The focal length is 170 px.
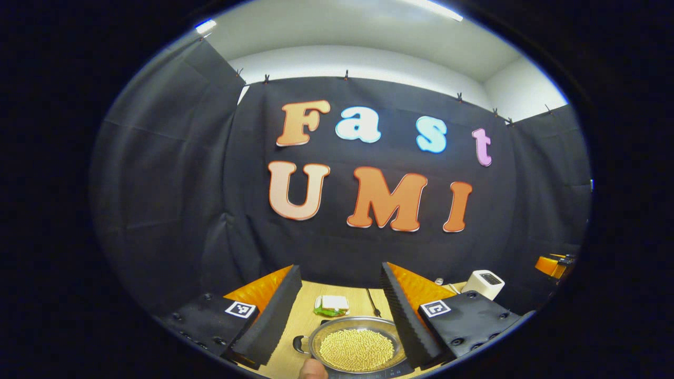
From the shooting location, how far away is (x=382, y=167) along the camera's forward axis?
28.10 inches

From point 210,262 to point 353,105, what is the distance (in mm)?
1136

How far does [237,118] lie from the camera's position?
2.640ft

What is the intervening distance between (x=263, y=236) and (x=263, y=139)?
0.585 meters

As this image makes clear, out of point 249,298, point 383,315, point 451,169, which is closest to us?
point 249,298

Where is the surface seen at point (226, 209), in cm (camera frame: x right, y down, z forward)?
(-57.6, 11.0, 74.5)

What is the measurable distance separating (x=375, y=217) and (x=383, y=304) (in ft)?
1.571

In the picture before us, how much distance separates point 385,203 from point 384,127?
408 mm

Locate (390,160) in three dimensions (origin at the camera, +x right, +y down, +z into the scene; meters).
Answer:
(0.239, -0.153, 0.710)

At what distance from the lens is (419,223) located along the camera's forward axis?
27.40 inches

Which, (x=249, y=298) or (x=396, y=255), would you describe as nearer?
(x=249, y=298)

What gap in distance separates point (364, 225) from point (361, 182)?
0.690 feet

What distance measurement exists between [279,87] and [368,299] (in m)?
1.413

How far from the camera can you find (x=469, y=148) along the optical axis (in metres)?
0.661

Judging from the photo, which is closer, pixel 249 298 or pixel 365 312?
pixel 249 298

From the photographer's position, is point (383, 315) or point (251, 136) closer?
point (383, 315)

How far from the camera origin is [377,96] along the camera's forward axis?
738mm

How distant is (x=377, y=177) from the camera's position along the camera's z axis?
71.2 cm

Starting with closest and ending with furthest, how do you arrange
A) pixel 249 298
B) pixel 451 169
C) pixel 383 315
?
pixel 249 298
pixel 383 315
pixel 451 169

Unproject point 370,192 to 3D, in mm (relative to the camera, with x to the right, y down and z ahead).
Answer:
(146, 8, 715)

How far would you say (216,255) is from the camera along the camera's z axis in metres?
0.609

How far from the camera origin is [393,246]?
719 mm

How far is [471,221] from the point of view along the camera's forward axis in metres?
0.663
